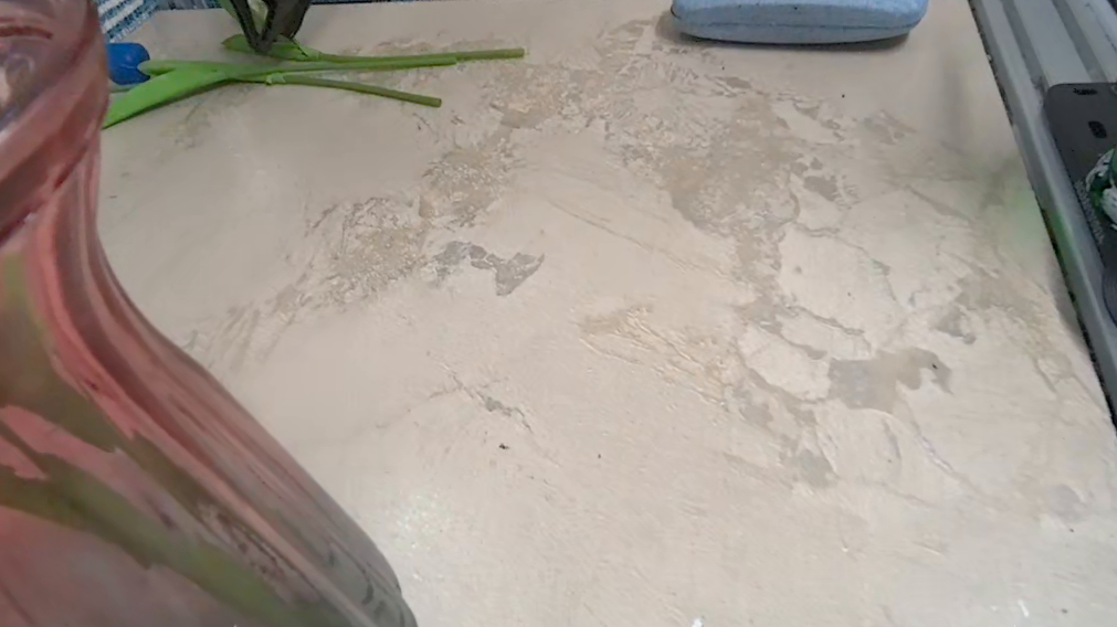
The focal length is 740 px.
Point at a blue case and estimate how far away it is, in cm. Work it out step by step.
Pixel: (744, 0)
Endpoints: (672, 3), (927, 3)
Size in pixels = 927 - 672 = 255 px
Physical size: about 15.9 cm
Depth = focal length * physical size / size in pixels = 740 * 15.9 / 255 = 46.1 cm
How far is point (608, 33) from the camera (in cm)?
55.8
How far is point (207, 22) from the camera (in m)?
0.697
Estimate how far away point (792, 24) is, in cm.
48.8
